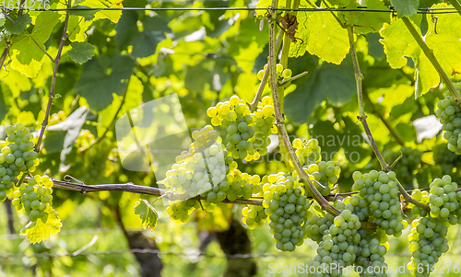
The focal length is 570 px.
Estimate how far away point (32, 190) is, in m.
0.907
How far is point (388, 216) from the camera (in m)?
0.838
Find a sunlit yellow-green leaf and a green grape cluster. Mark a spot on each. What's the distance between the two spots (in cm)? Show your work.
Sunlit yellow-green leaf: at (42, 228), depth ≈ 96.3 cm
Green grape cluster: at (206, 175), depth ≈ 88.3 cm
Difference in the image plane ≈ 29.8 cm
Depth difference = 96.3 − 88.3 = 8.0 cm
Total distance = √(difference in the image plane² + depth difference²) = √(29.8² + 8.0²) = 30.9 cm
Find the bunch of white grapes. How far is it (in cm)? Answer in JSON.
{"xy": [286, 211], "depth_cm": 87.0}
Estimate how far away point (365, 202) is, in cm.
87.0
